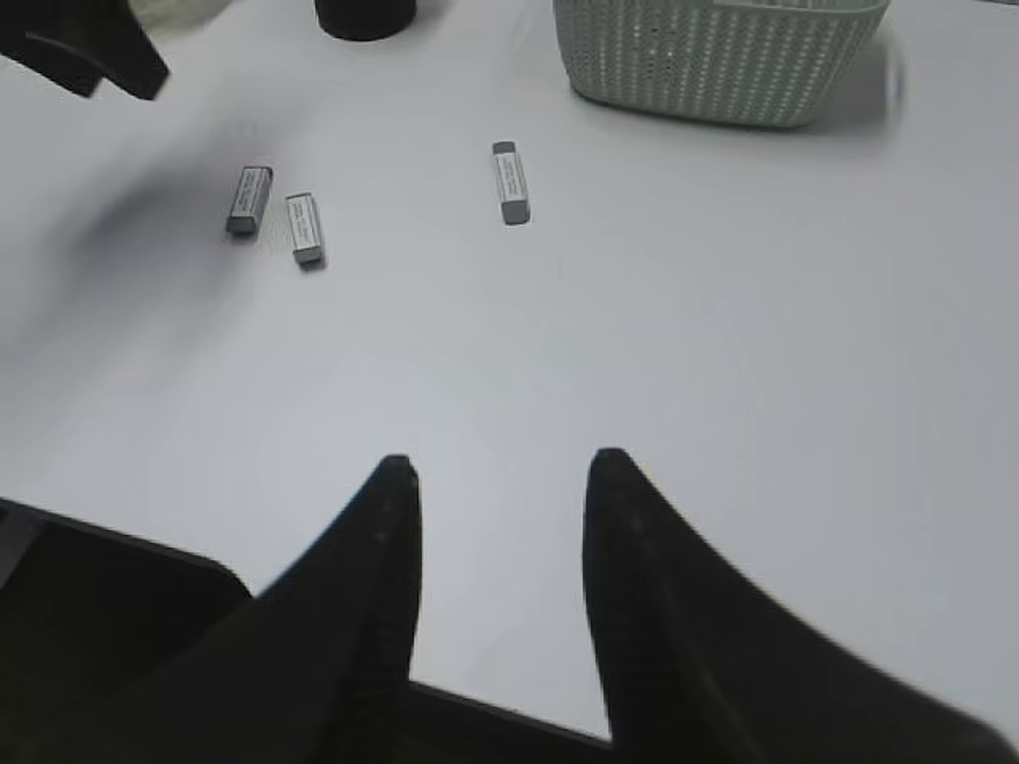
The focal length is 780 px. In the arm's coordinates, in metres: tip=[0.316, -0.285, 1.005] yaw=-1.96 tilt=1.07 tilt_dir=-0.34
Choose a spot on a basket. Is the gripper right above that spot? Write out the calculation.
Basket: at (717, 56)
Spot straight below the gripper: (550, 760)
Error right in the image ≈ 0.115 m
Error up in the image ≈ 0.353 m
Image right, in the arm's axes = (cos(yaw), sin(yaw)) = (cos(-1.96), sin(-1.96)) = (-0.379, -0.925)
Image up, in the arm's axes = (-sin(yaw), cos(yaw)) = (0.925, -0.379)
Move = error right × image right + error up × image up = 0.115 × (-0.379, -0.925) + 0.353 × (0.925, -0.379) = (0.283, -0.240) m
New position = tip + move = (0.316, -0.285) + (0.283, -0.240) = (0.599, -0.525) m
Length of the move = √(0.283² + (-0.240)²) = 0.371 m
Lined up (within 0.02 m)? 0.371 ≥ 0.02, so no
